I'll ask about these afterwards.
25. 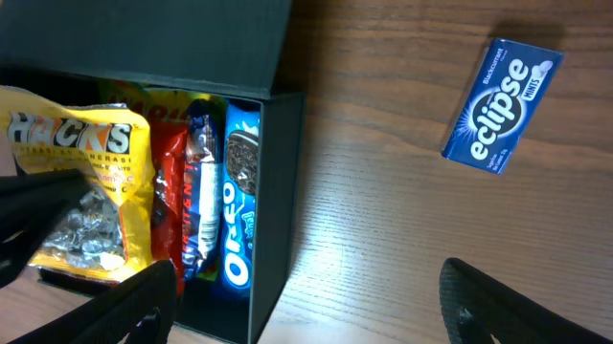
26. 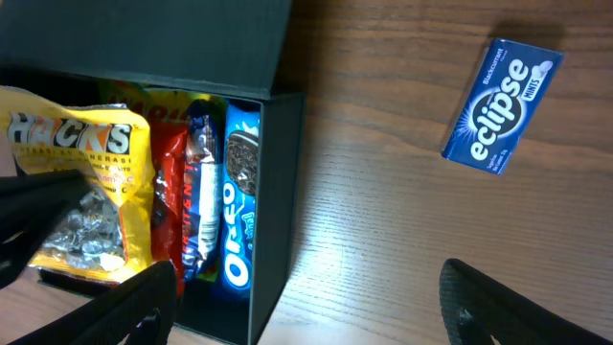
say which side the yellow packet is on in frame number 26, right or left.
left
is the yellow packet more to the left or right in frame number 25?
left
